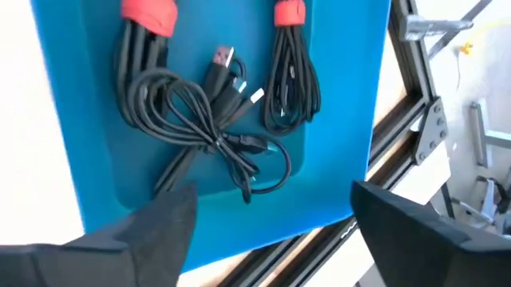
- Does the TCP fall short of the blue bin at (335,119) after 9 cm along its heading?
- yes
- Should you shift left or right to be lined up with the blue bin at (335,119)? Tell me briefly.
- Relative to the end effector, the blue bin at (335,119) falls on the right.
